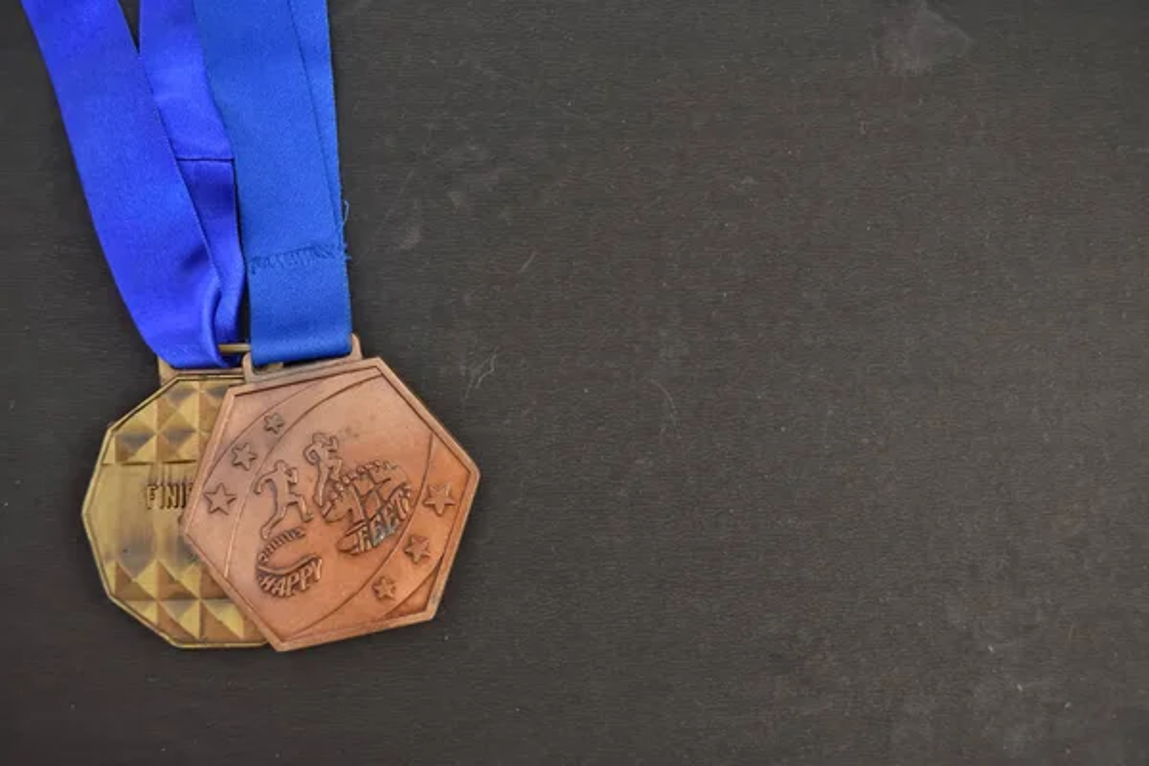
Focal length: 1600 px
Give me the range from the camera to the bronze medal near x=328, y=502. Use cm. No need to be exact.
38 cm.

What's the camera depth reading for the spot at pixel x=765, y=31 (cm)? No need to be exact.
40 cm.

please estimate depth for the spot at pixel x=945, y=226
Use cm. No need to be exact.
40 cm.

